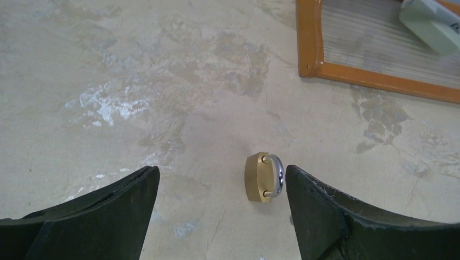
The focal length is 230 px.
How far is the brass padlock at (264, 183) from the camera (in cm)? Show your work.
Actual size ≈ 4.6 cm
Edge pixels: (264, 152), (264, 201)
Apparent size = 201 − 152 = 49 px
Distance from the camera = focal length × actual size ÷ apparent size = 230 × 4.6 ÷ 49 = 21.6 cm
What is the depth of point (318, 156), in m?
0.29
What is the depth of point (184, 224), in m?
0.23
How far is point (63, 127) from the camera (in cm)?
22.6
